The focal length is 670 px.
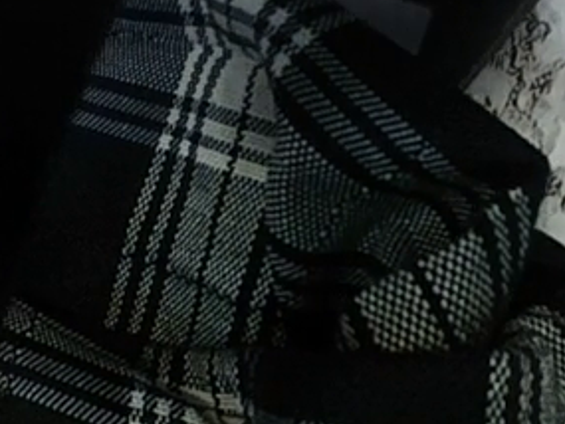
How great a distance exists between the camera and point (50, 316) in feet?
0.43

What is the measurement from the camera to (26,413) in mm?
128

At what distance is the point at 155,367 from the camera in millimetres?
123

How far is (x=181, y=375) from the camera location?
12.1 cm

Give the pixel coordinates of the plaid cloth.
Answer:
(399, 337)

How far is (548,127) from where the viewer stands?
134mm

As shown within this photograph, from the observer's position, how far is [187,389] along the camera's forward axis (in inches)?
4.76

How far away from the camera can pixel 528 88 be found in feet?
0.45

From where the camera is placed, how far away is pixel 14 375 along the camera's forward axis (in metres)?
0.13
